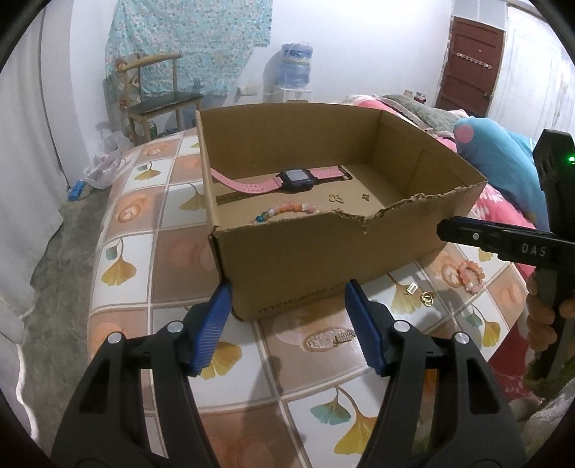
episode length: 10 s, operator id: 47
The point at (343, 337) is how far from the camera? Around 6.9 in
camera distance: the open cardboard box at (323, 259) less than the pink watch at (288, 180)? Yes
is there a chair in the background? Yes, at the back left.
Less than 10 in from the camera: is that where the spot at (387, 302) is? Yes
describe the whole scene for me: A dark two-fingered gripper is in front of a table with a leaf-patterned, tile-like cover. An open brown box lies there with a watch, a beaded bracelet and small jewelry inside, and more small pieces are scattered outside it. Behind it are a chair, a large water bottle, bedding and a brown door, and another black gripper-like arm comes in from the right.
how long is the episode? 10 s
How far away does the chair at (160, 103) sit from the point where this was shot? Around 38.1 in
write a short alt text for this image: A robot gripper reaches toward a table holding an open box with small accessories in and around it.
